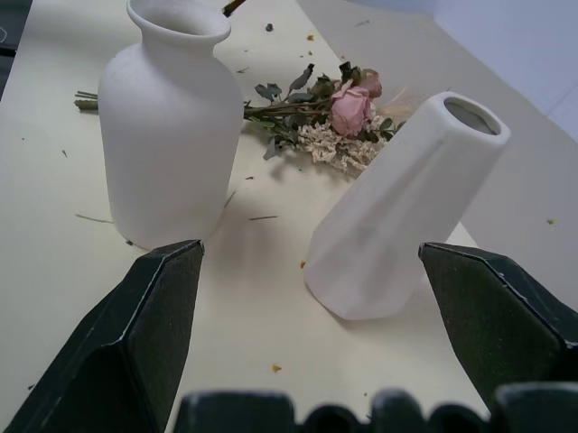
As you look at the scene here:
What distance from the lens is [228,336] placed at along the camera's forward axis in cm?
21.3

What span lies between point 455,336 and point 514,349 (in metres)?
0.020

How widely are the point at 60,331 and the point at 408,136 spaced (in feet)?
0.678

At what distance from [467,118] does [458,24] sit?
742 millimetres

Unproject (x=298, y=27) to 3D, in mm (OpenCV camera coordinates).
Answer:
(21, -311, 588)

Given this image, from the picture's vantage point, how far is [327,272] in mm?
230

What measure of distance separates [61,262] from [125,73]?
0.120m

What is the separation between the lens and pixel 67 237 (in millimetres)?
223

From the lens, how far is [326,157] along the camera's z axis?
1.073ft

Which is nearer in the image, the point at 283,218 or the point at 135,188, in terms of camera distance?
the point at 135,188

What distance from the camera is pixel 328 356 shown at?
22.3cm

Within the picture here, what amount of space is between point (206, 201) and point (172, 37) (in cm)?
9.3

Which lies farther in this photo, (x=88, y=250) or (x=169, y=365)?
(x=88, y=250)

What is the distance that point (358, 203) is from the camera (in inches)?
8.04

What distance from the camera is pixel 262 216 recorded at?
0.940 ft

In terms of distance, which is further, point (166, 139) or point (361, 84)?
point (361, 84)

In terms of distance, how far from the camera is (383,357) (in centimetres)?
23.4

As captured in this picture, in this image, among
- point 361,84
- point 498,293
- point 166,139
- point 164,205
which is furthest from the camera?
point 361,84

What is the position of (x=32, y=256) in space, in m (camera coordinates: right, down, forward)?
(-0.149, 0.024, 0.209)

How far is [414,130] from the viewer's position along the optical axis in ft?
0.575

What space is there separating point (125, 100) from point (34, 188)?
4.83 inches

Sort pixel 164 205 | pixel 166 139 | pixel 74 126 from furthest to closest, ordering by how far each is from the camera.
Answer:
1. pixel 74 126
2. pixel 164 205
3. pixel 166 139

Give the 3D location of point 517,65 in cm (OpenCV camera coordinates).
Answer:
(42.8, -27.9, 65.8)
